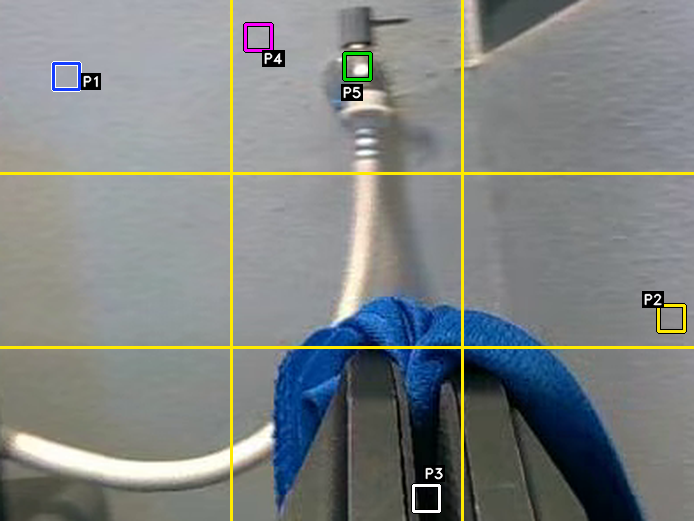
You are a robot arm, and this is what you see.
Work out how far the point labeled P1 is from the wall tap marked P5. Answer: approx. 234 millimetres
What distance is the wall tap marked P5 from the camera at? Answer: approx. 556 millimetres
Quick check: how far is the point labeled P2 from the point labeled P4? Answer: approx. 381 millimetres
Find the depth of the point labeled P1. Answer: approx. 566 millimetres
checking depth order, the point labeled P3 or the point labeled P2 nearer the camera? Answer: the point labeled P3
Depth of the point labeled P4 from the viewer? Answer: approx. 583 millimetres
